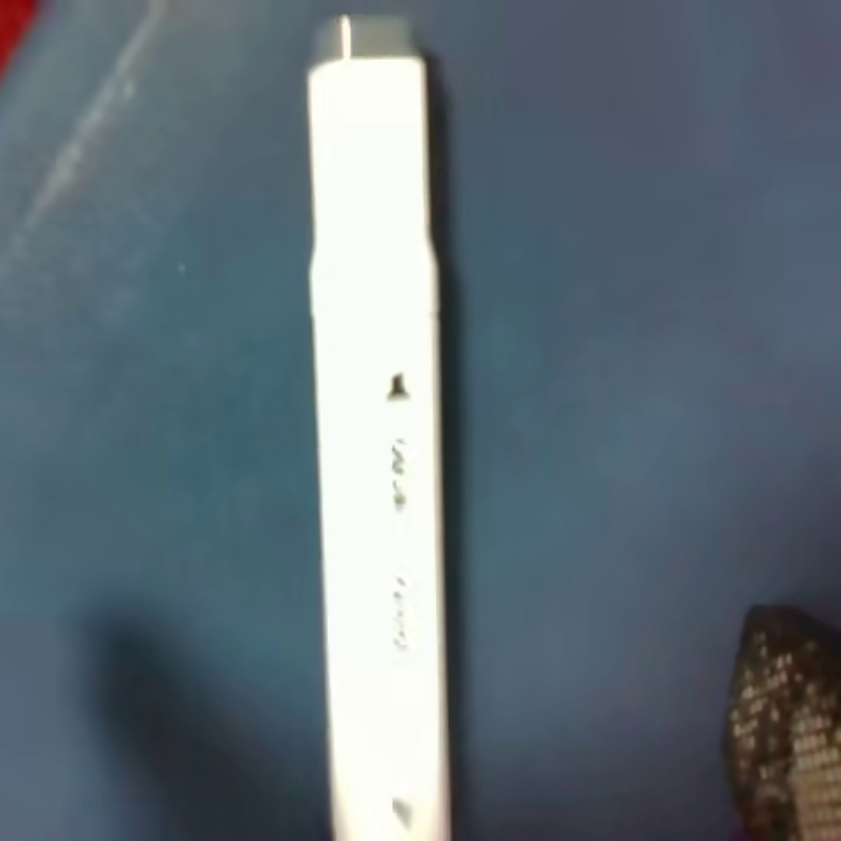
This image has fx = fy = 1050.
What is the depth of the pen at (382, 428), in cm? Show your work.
Real size ≈ 1.5 cm
Endpoints: (317, 430), (440, 427)
Apparent size = √((440 - 317)² + (430 - 427)²) = 123 px
Distance from the camera = focal length × real size / apparent size = 1050 × 1.5 / 123 = 12.8 cm
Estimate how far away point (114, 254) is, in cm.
14.3
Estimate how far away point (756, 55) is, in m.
0.13
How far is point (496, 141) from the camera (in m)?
0.13
